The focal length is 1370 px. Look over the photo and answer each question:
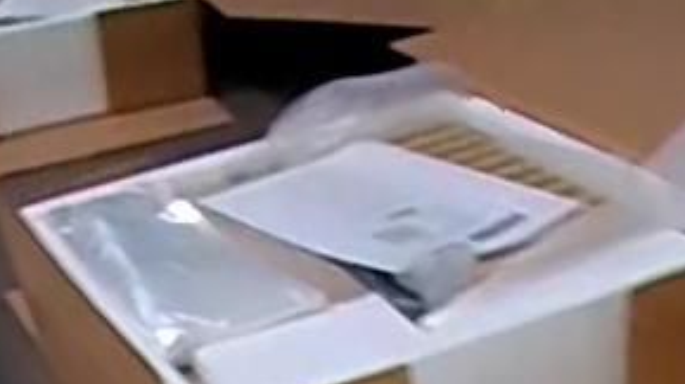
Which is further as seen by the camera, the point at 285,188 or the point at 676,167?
the point at 285,188

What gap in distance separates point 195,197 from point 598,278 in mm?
400

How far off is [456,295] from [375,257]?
0.10m

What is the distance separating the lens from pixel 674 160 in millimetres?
1082

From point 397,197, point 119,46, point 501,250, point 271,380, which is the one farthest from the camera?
point 119,46

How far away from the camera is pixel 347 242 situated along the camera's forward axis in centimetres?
111.0

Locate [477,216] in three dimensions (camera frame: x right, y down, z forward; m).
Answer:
(0.111, 0.021, 1.135)

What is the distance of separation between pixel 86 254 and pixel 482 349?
37.2 centimetres

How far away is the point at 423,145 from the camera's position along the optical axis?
4.205 feet

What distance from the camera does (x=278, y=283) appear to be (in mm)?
1047

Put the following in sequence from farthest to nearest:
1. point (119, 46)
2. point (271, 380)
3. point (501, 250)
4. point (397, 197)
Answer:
point (119, 46) > point (397, 197) > point (501, 250) > point (271, 380)

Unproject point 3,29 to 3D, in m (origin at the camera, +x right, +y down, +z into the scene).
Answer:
(-0.438, -0.210, 1.775)

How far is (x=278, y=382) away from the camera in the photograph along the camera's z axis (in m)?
0.93

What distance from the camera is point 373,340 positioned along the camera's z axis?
97.5 cm

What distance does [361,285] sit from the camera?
40.99 inches

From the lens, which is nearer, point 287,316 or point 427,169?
point 287,316

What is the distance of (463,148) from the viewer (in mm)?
1265

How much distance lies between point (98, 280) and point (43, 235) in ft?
0.37

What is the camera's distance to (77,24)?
1.87 meters

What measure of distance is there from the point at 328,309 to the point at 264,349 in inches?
2.72

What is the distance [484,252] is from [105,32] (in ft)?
3.26

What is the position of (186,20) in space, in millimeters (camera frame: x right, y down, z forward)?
(-216, -236, 1905)

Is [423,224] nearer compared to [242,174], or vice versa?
[423,224]
